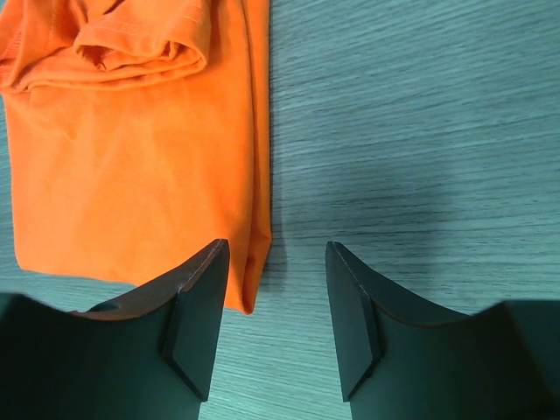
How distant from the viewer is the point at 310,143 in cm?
16.1

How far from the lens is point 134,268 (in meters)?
0.19

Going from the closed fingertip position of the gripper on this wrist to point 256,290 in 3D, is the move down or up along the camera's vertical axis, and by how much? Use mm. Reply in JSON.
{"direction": "down", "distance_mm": 21}

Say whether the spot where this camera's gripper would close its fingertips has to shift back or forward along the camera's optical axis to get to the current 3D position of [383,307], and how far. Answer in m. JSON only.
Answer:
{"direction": "back", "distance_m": 0.073}

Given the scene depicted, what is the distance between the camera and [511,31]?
120mm

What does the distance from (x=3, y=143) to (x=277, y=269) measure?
0.29 meters

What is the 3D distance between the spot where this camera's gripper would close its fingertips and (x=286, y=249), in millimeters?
23

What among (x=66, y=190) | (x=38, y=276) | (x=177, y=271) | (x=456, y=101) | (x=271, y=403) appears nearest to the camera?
(x=177, y=271)

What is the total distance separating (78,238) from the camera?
214 mm

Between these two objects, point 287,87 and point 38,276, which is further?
point 38,276

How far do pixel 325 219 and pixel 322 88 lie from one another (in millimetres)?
60

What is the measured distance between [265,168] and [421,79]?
77 mm

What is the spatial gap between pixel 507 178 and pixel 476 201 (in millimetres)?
13

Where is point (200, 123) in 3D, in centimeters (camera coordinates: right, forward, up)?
(-3.8, 16.3, 4.1)

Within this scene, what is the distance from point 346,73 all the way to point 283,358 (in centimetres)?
14.3

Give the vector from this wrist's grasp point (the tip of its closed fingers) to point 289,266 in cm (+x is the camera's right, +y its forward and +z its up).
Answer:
(0.7, 2.3, -1.1)

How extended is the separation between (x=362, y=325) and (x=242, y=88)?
0.12 m

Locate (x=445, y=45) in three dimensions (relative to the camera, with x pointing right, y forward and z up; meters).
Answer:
(0.063, 0.130, 0.063)

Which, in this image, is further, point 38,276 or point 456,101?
point 38,276

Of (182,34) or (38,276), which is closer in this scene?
(182,34)

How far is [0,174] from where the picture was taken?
1.017 feet

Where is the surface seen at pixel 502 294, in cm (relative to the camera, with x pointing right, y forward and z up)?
(8.4, 12.8, -3.2)

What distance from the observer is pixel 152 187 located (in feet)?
0.60

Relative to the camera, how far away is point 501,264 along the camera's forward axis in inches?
5.02

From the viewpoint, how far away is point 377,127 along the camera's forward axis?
0.14 metres

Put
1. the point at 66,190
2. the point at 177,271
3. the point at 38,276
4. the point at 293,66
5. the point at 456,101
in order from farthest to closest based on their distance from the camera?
the point at 38,276, the point at 66,190, the point at 293,66, the point at 456,101, the point at 177,271

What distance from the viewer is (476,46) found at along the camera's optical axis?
12.6 centimetres
